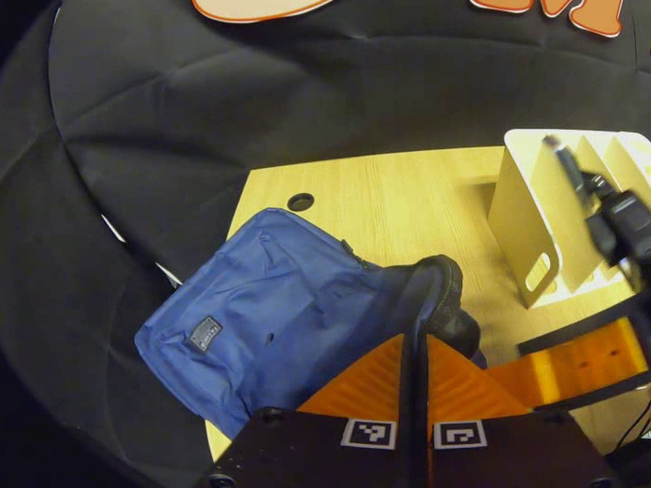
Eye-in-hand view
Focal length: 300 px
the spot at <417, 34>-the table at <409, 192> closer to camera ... The spot at <417, 34>
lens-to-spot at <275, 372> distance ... 0.31 metres
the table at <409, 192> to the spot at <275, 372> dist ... 0.46 metres
